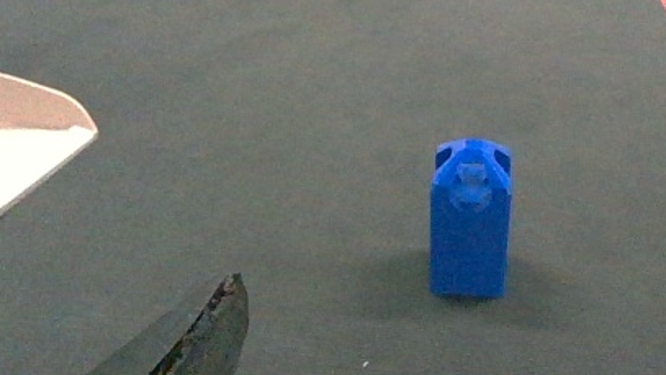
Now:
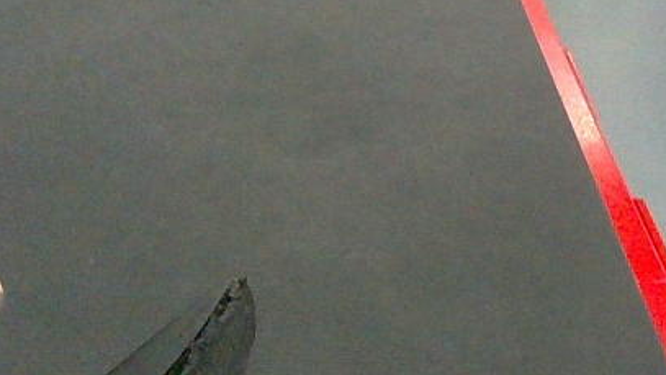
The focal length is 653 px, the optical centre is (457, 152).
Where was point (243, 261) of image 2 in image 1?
[419, 225]
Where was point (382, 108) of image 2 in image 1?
[541, 110]
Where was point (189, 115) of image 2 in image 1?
[371, 116]
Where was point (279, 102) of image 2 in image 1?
[447, 106]
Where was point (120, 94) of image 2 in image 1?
[314, 102]
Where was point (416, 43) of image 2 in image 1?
[570, 57]
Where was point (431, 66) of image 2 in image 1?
[585, 75]
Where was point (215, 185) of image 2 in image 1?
[397, 168]
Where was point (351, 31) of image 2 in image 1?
[508, 50]
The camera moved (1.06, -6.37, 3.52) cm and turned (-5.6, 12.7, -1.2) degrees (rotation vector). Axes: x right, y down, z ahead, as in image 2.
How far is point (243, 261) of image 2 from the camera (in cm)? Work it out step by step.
Match in image 1: (419, 225)
Lens distortion: small
With the camera's turn undone = (419, 225) rotated by (5.6, -12.7, 1.2) degrees = (269, 160)
Disparity in y = 160 − 261 = -101 px
Pixels from centre = 160 − 152 = 8 px
Depth = (focal length × move down − pixels from centre × move ahead) ÷ disparity = (653 × (-6.37) − 8 × 3.52) ÷ (-101) = (-4159.61 − 28.16) ÷ (-101) = -4187.77 ÷ (-101) = 41.5 cm
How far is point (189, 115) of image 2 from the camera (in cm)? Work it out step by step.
Match in image 1: (371, 116)
Lens distortion: small
With the camera's turn undone = (371, 116) rotated by (5.6, -12.7, 1.2) degrees = (216, 44)
Disparity in y = 44 − 115 = -71 px
Pixels from centre = 44 − 152 = -108 px
Depth = (focal length × move down − pixels from centre × move ahead) ÷ disparity = (653 × (-6.37) − (-108) × 3.52) ÷ (-71) = (-4159.61 − (-380.16)) ÷ (-71) = -3779.45 ÷ (-71) = 53.2 cm
